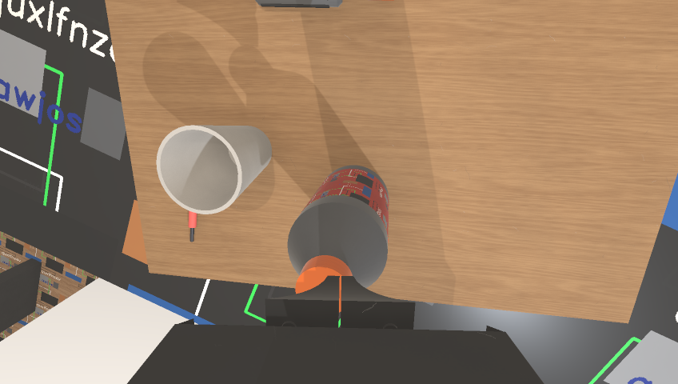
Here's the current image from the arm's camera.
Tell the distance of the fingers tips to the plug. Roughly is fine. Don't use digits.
Twenty-five centimetres
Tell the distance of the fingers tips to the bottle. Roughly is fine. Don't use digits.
Five centimetres
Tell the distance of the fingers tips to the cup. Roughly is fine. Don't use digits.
Twenty centimetres
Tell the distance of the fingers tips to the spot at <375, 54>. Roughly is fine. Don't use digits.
Twenty-one centimetres
